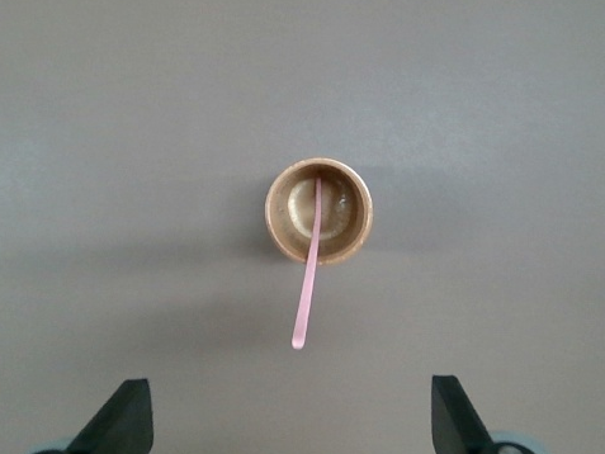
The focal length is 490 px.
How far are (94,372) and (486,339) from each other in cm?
40.2

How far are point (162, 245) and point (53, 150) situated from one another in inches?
5.72

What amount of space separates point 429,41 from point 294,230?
22.8cm

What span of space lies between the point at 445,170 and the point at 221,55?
0.250 metres

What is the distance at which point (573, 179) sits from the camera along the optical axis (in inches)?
18.69

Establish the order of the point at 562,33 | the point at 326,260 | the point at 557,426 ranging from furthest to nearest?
the point at 557,426 → the point at 562,33 → the point at 326,260

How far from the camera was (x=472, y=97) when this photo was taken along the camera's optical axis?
1.552ft

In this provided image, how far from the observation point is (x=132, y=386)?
0.148 meters

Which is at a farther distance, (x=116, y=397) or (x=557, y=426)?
(x=557, y=426)

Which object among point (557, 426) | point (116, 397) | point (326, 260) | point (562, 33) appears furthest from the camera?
point (557, 426)

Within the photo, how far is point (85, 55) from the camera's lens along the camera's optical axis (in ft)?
1.605

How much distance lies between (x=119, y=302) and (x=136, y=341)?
1.72 inches

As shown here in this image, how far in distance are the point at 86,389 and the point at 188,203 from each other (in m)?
0.220

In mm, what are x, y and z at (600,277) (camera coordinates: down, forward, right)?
(51, 482, 301)

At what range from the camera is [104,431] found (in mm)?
123

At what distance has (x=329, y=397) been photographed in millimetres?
506

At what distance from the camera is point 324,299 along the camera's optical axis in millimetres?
498

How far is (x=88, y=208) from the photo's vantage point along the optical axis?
0.502 m

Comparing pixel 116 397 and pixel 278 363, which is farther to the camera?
pixel 278 363

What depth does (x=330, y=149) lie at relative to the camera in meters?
0.485

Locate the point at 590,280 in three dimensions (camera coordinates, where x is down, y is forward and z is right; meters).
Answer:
(0.055, 0.483, 0.291)

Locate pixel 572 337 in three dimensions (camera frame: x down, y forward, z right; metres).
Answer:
(0.113, 0.488, 0.275)
